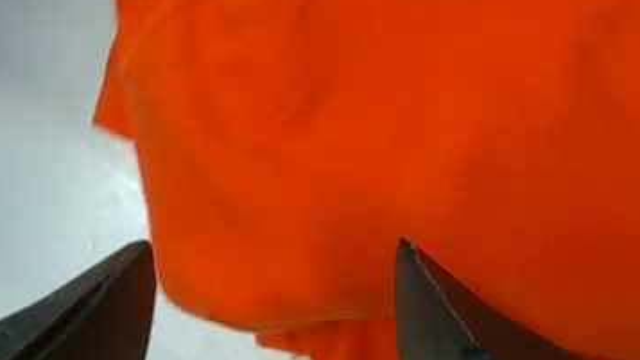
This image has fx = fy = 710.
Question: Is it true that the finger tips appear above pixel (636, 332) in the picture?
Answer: yes

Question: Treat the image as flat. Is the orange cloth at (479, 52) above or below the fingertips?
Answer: above

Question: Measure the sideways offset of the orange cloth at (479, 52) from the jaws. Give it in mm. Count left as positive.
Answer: -54

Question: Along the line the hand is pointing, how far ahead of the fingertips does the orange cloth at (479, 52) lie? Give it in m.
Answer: 0.066

